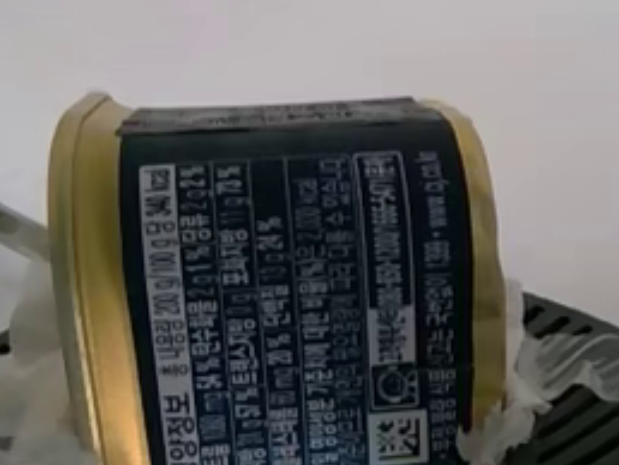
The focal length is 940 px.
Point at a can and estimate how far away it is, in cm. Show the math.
Position in the image: (281, 281)
Endpoints: (99, 459), (483, 416)
Size in pixels = sqrt((483 - 99)^2 + (459 - 416)^2) = 386 px
Actual size: about 4.2 cm
Depth = focal length * actual size / size in pixels = 940 * 4.2 / 386 = 10.2 cm
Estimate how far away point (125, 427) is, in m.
0.100
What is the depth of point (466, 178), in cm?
10.1
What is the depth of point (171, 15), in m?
1.022
